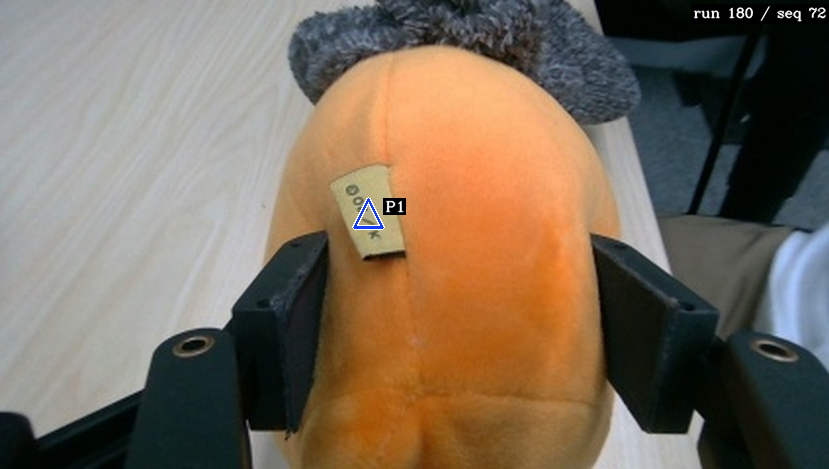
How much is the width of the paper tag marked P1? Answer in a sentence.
I'd put it at 1.0 cm.

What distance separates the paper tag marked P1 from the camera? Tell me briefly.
About 8.0 cm from the camera.

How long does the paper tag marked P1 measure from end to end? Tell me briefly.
Approximately 1.7 cm.

